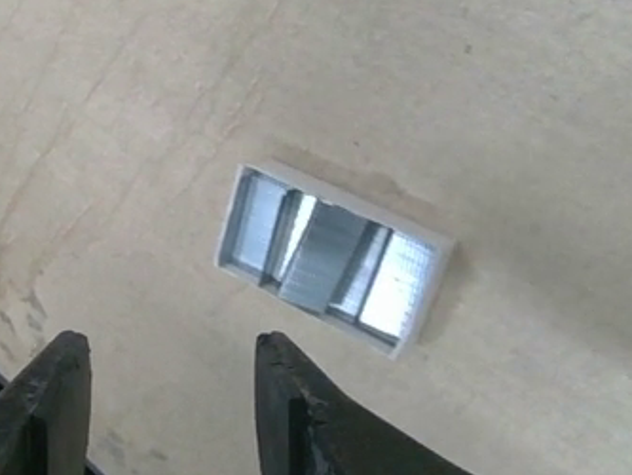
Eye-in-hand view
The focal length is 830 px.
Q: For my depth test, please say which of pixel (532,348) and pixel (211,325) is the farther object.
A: pixel (211,325)
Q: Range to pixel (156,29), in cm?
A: 23.0
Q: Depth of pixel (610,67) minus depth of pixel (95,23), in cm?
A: -6.1
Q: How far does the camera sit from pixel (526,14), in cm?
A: 18.4
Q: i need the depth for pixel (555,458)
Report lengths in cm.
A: 19.8
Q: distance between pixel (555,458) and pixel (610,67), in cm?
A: 8.7
